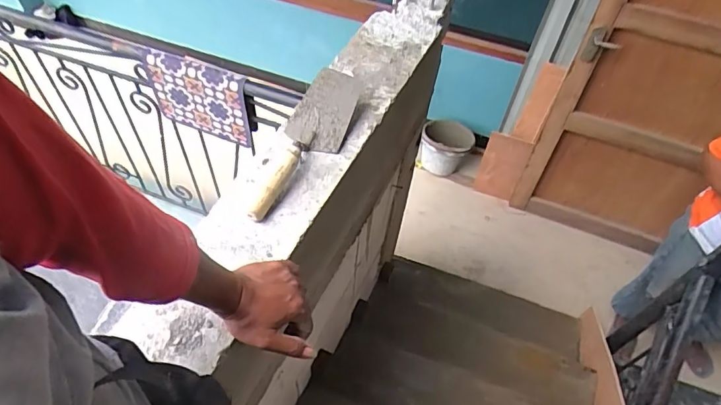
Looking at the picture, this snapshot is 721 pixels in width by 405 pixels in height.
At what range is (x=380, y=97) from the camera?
85.9 cm

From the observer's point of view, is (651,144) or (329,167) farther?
(651,144)

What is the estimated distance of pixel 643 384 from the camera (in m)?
1.514

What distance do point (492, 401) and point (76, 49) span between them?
1.804 m

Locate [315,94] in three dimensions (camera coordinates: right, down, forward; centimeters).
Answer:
(-7.2, -17.5, 80.0)

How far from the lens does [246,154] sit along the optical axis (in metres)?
1.787

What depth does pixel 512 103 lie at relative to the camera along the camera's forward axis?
7.748 feet

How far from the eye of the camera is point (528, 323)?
206.0 cm

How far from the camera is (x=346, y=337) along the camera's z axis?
1510 mm

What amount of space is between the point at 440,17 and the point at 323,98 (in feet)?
1.204

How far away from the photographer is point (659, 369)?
1.430 m

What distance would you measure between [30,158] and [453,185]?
243.3 cm

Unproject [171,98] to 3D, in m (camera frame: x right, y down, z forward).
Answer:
(-0.657, -0.361, 1.709)

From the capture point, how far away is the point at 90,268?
1.226 feet

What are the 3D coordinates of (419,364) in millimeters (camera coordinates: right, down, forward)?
(189, 519, 1576)

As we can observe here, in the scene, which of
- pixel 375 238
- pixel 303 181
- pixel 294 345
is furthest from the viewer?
pixel 375 238

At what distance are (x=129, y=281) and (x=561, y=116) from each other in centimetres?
202.3

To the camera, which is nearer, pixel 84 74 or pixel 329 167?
pixel 329 167

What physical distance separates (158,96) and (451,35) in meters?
1.193

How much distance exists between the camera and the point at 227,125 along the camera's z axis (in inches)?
67.03

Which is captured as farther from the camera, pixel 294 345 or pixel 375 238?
pixel 375 238

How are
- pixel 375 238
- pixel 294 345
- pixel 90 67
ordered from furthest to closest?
pixel 90 67
pixel 375 238
pixel 294 345

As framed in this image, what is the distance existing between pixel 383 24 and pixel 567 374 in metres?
1.435
